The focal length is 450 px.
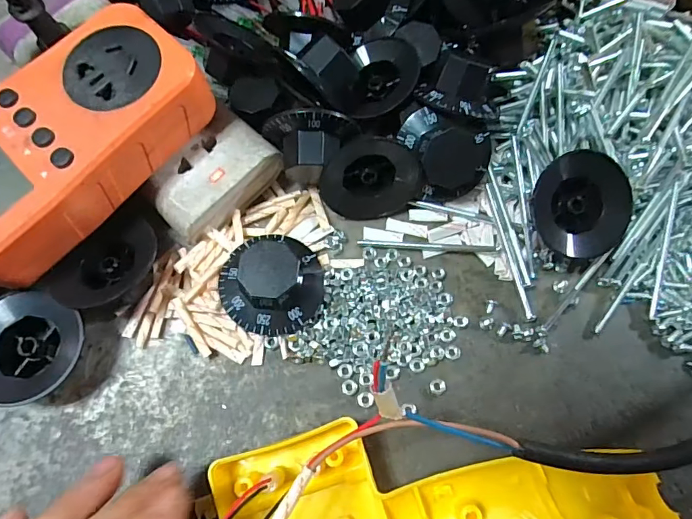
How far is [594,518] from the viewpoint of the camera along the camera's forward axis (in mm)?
163

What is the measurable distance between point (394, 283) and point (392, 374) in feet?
0.141

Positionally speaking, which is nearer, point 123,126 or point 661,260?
point 123,126

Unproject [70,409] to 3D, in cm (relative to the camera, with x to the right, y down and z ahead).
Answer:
(-12.3, 6.7, 19.7)

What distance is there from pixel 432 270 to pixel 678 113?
6.12 inches

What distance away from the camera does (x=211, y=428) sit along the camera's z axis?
19.7cm

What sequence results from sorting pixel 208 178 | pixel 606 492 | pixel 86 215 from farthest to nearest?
pixel 208 178 > pixel 86 215 > pixel 606 492

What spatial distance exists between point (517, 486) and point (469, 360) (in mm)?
56

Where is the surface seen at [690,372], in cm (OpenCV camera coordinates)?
(16.2, 5.3, 21.7)

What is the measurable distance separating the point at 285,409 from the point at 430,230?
0.115 meters

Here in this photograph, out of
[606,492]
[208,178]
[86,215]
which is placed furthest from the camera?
[208,178]

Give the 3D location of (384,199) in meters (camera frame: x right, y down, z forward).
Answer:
(0.019, -0.031, 0.233)

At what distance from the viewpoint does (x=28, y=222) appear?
172 millimetres

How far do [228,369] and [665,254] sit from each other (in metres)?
0.220

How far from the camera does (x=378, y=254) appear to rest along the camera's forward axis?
0.230 metres

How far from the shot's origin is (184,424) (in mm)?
198

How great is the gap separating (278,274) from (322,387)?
0.057 m

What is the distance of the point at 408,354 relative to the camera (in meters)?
0.211

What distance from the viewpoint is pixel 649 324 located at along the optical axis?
0.222 metres

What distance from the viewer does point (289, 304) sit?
0.207 meters

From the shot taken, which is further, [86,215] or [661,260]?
[661,260]

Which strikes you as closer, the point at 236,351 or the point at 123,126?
the point at 123,126

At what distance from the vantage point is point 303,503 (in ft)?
0.603
